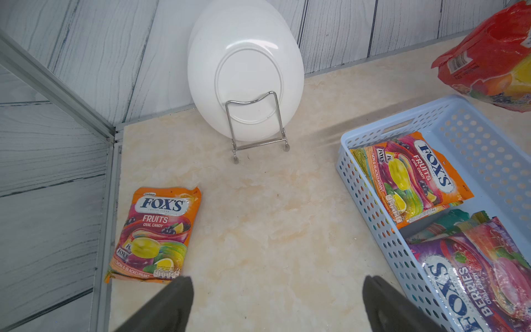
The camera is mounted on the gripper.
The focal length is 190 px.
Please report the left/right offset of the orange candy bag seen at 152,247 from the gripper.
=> Left 19.9 cm.
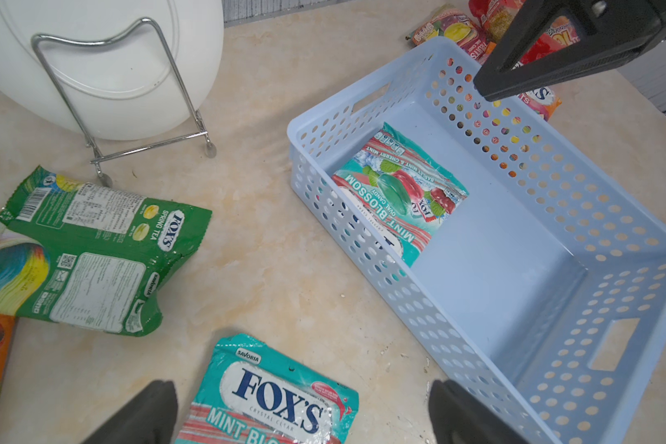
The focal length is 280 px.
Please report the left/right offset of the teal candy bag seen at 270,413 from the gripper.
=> Left 2.0 cm.
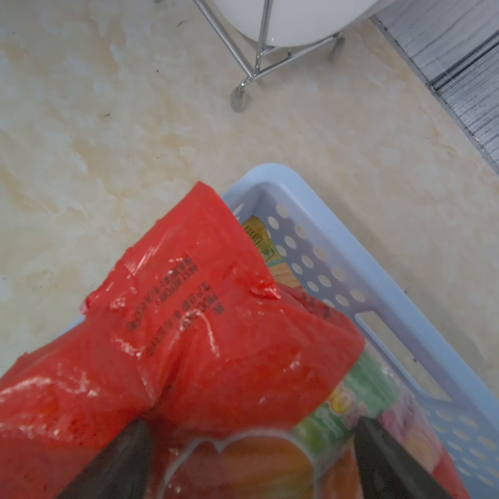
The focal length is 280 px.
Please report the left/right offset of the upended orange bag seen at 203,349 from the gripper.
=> Left 1.5 cm.
